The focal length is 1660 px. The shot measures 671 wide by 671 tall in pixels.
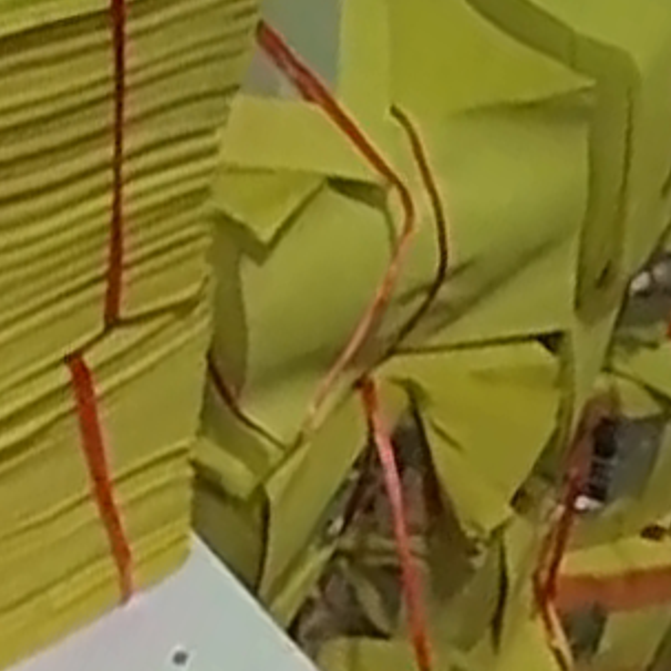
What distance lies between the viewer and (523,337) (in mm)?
962

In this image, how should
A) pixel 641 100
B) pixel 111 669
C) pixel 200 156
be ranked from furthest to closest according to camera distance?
pixel 641 100 → pixel 111 669 → pixel 200 156

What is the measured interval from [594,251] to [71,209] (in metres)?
0.518

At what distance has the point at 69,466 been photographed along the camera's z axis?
557mm

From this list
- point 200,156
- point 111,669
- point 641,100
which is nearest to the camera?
point 200,156

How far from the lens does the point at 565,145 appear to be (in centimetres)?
87.5

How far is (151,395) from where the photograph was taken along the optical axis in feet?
1.847

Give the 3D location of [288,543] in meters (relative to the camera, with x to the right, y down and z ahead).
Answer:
(-0.028, 0.126, 1.007)

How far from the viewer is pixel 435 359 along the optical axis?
0.923 metres

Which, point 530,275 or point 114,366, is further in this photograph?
point 530,275

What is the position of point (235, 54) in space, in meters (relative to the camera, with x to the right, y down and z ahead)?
(-0.030, -0.086, 0.504)

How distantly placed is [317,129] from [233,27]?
313 mm

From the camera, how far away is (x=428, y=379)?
92.2 cm

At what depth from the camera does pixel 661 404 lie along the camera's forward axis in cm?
119.5

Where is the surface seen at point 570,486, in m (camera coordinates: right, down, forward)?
(0.168, 0.109, 1.224)

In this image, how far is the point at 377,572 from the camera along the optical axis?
3.516ft

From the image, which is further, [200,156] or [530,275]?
[530,275]

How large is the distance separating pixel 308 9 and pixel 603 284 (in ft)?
0.793

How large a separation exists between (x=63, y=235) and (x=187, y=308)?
0.242 feet

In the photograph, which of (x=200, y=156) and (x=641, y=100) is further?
(x=641, y=100)

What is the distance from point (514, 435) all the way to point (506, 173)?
0.161 meters

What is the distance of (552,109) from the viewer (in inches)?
33.83

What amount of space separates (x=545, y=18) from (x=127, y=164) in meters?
0.441
